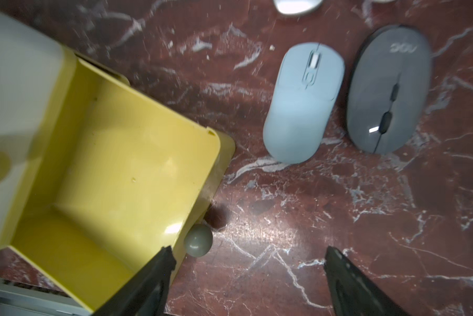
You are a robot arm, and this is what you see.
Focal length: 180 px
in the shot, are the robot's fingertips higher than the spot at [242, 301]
yes
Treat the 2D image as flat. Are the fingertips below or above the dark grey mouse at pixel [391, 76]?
below
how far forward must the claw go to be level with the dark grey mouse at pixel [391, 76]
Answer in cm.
9.8
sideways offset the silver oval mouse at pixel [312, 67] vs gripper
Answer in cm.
right: 5.7
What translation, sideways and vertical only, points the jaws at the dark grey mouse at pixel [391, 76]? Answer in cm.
right: 11.8; up: 7.7
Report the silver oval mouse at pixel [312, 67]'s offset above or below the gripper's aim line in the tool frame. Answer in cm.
up: 8.3
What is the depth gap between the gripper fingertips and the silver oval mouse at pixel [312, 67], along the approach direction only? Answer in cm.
11.4
